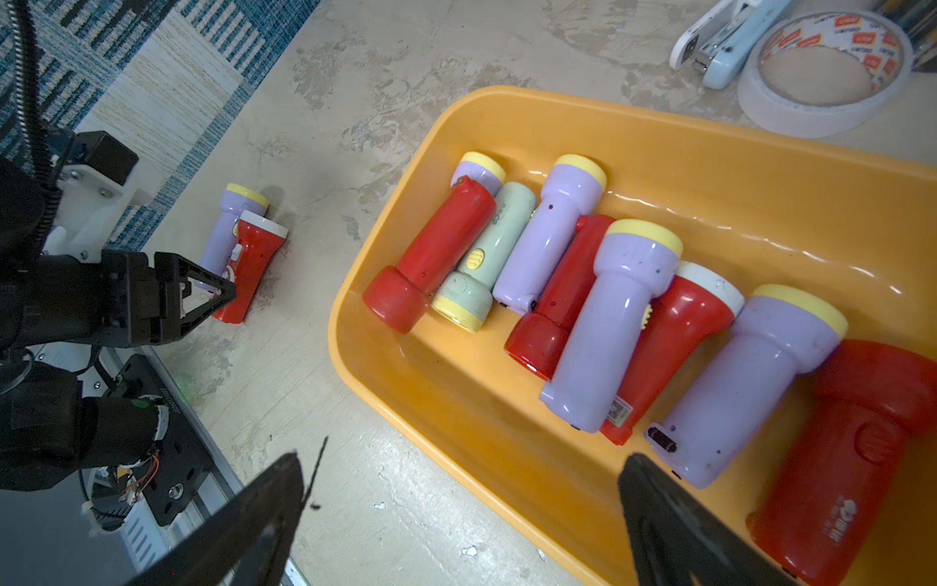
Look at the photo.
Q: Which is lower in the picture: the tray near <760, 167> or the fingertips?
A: the fingertips
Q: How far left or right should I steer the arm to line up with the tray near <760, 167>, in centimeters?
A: 18 right
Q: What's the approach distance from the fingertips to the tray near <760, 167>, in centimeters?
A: 15
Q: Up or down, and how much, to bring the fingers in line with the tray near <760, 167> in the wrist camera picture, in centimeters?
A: 6 up
